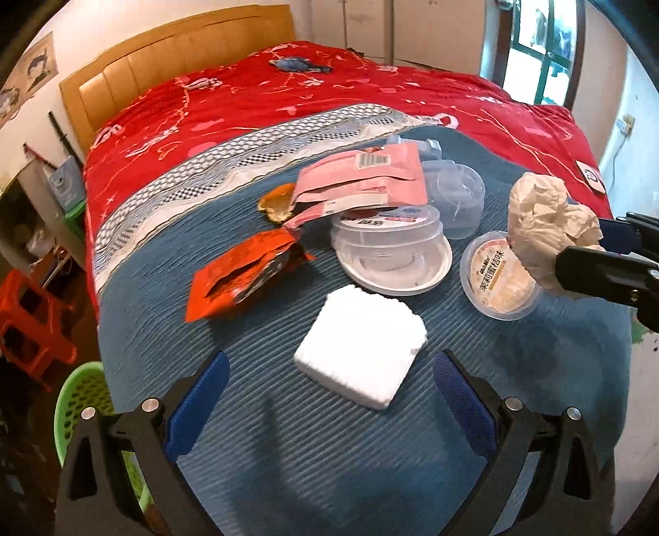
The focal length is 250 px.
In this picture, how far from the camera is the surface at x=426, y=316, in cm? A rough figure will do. Depth: 17 cm.
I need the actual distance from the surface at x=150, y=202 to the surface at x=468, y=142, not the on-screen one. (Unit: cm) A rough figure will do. About 53 cm.
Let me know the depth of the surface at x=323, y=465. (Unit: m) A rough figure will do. Maybe 0.12 m.
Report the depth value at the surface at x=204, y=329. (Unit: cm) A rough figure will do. I'd estimate 17 cm.
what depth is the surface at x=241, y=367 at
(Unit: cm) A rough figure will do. The depth is 16 cm.
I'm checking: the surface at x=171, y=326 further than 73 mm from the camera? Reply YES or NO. YES
